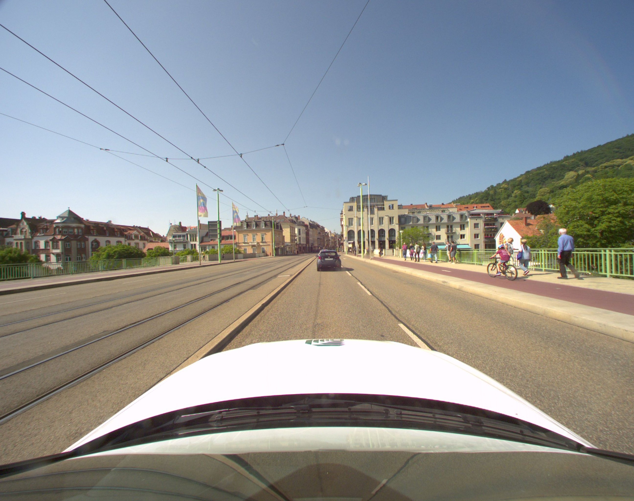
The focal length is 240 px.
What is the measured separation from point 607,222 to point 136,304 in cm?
4123

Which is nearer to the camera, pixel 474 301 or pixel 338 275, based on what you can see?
pixel 474 301

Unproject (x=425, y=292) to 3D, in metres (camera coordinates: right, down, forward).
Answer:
(3.53, 1.46, 8.06)

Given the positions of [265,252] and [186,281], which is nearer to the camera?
[186,281]

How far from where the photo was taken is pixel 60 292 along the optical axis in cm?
1085

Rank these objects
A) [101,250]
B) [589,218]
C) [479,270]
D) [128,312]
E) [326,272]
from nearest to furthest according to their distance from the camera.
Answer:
[128,312] → [479,270] → [326,272] → [589,218] → [101,250]

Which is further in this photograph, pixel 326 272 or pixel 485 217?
pixel 485 217

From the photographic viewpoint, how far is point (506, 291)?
6902 millimetres

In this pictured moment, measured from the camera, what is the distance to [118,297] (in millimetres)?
8197

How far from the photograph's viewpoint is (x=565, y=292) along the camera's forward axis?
6.48 metres

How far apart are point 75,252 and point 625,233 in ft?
383

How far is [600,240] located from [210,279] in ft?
131

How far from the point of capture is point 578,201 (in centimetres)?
2906

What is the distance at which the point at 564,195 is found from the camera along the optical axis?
3338 centimetres

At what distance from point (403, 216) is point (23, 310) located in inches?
2716

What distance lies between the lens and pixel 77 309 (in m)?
6.42

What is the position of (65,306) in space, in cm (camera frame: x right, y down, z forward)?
(-731, 161, 678)

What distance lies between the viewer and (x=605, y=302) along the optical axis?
5273 mm

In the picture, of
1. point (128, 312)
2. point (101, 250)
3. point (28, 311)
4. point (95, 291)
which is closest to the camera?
point (128, 312)

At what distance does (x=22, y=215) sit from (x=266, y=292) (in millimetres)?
107749

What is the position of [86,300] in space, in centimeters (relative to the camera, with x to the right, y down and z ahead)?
(-765, 163, 772)

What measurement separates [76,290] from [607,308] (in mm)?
18328

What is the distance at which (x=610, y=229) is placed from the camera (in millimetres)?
26179
